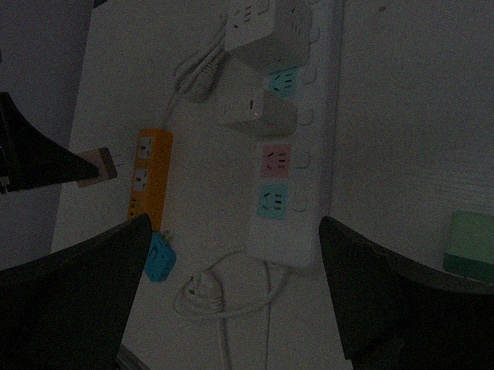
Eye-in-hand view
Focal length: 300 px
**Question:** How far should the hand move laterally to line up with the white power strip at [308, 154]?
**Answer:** Right: 0.063 m

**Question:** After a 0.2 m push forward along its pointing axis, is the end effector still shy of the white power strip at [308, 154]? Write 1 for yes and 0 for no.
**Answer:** 0

